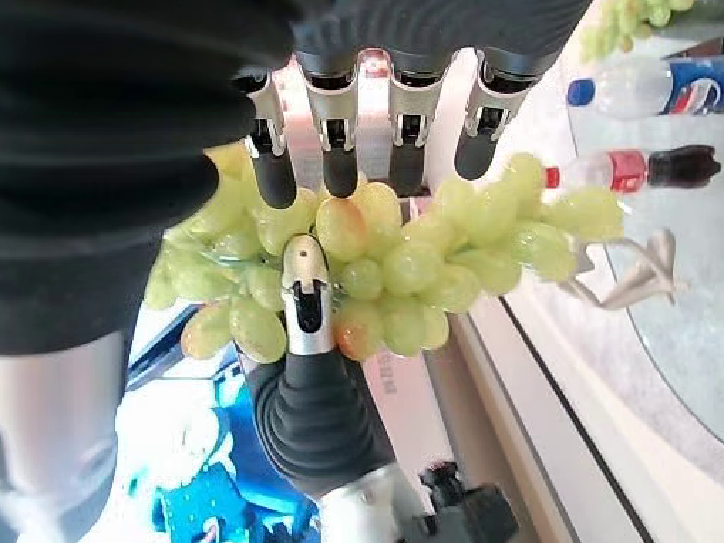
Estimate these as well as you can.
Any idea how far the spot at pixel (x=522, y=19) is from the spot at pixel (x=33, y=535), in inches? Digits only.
5
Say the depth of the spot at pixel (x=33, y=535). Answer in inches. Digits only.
3
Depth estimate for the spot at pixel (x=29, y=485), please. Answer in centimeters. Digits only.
6
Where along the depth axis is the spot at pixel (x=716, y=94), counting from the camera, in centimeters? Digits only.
48
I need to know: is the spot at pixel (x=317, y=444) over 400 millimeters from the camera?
No
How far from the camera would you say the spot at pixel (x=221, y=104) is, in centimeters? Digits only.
6
